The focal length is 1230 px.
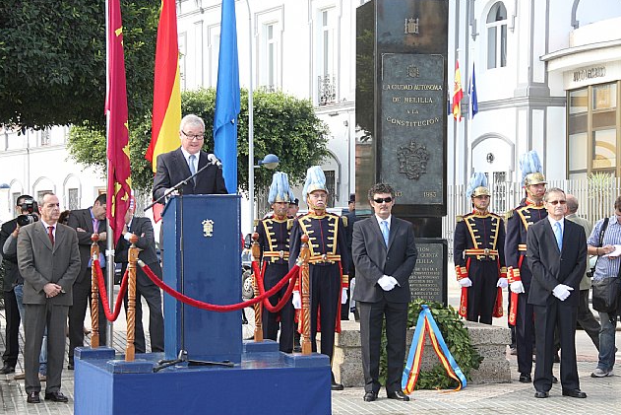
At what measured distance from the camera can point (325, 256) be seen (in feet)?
41.1

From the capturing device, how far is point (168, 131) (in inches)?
553

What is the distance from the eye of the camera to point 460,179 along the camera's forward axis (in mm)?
34443

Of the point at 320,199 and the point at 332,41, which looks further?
the point at 332,41

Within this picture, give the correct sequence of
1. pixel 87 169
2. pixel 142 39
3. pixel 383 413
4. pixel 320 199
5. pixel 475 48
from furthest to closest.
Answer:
pixel 87 169 > pixel 475 48 > pixel 142 39 > pixel 320 199 > pixel 383 413

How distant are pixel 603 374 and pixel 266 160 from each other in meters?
20.7

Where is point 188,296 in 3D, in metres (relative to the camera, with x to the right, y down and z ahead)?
(-0.85, 0.61, 8.53)

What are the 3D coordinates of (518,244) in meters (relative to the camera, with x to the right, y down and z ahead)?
(2.21, 0.40, 13.07)

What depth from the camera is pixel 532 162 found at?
45.8ft

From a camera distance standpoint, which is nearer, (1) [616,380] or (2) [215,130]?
(1) [616,380]

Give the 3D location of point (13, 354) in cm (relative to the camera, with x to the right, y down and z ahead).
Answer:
(-335, 165, 1385)

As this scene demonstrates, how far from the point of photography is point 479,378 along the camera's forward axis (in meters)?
12.6

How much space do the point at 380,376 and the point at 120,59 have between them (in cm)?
417

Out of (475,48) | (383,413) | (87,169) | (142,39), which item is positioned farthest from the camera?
(87,169)

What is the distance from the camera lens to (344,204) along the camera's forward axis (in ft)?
123

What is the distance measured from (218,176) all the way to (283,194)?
5.71 metres

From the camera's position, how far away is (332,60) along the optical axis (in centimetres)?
3834

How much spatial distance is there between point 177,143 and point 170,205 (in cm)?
539

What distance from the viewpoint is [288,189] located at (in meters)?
14.8

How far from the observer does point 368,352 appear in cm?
1141

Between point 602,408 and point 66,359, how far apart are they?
22.8ft

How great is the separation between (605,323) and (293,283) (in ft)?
15.7
